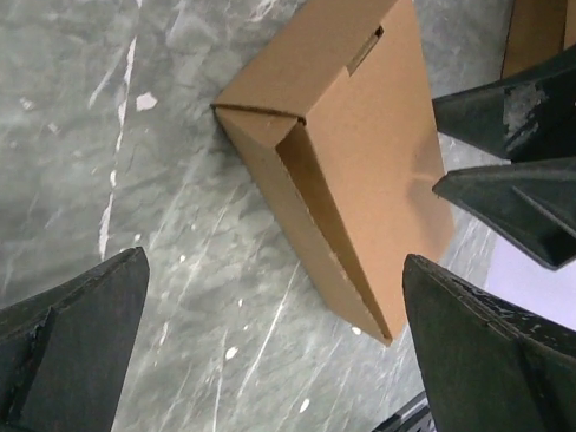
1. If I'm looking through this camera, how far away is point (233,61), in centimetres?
I'd estimate 20.1 centimetres.
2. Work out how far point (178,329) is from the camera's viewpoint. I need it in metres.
Close to 0.216 metres.
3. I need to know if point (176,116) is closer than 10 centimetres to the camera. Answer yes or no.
No
